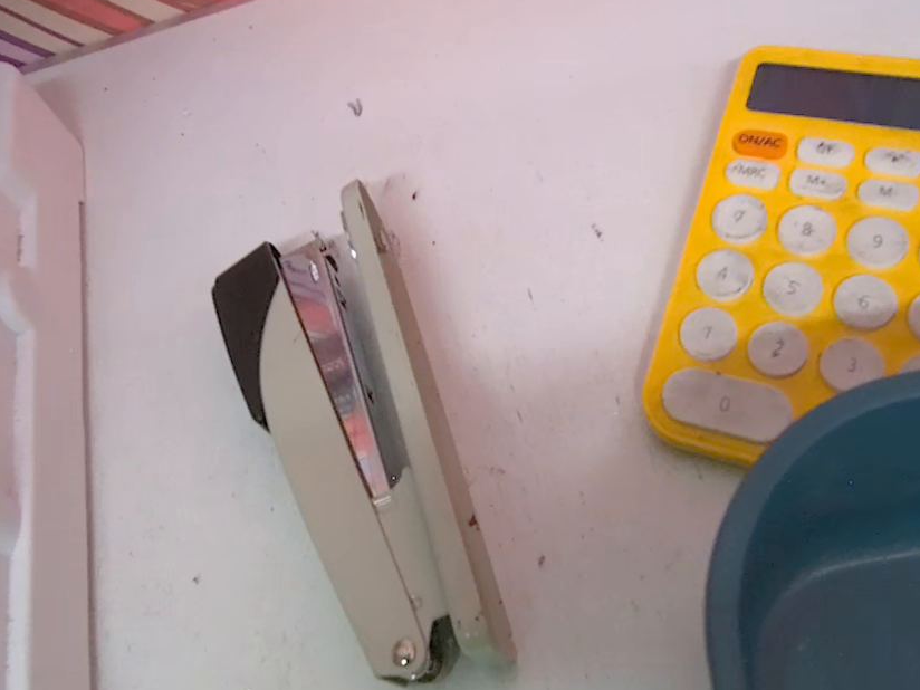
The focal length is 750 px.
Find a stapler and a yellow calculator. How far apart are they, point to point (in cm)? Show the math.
Stapler: pixel (315, 315), depth ≈ 23.8 cm
Yellow calculator: pixel (836, 287), depth ≈ 22.0 cm
Offset in the image plane ≈ 15.6 cm
Depth offset = 23.8 − 22.0 = 1.8 cm
Distance = √(offset in the image plane² + depth offset²) = √(15.6² + 1.8²) = 15.7 cm
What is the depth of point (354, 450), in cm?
21.5
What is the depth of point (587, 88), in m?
0.295
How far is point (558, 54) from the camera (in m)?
0.306
